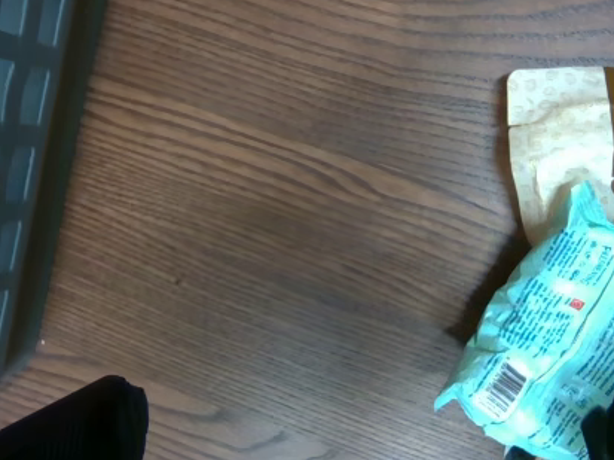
**Would you need to slide right to line up with the teal packet at 601,299? (Y/N)**
Y.

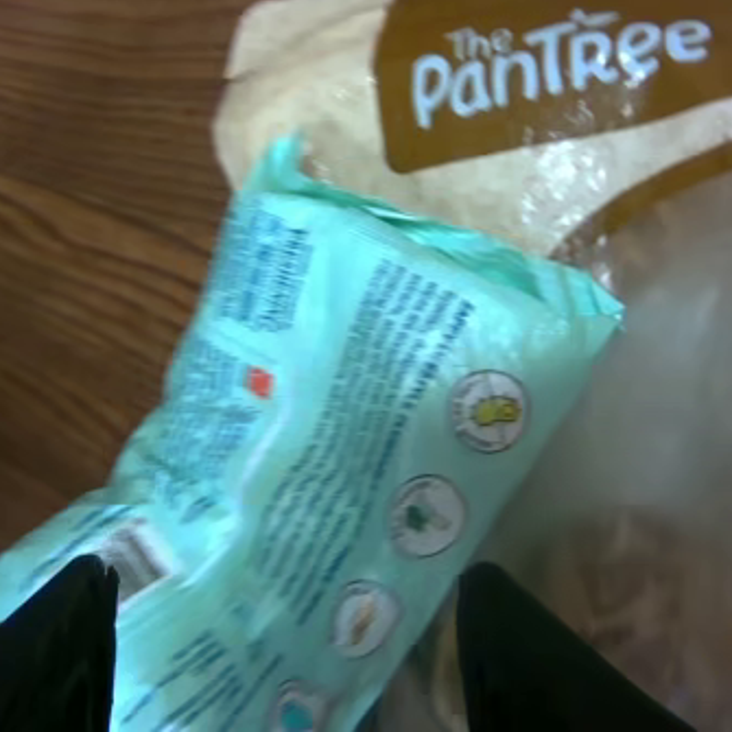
**Would you need to slide right to line up with the green packet at 387,350? (Y/N)**
Y.

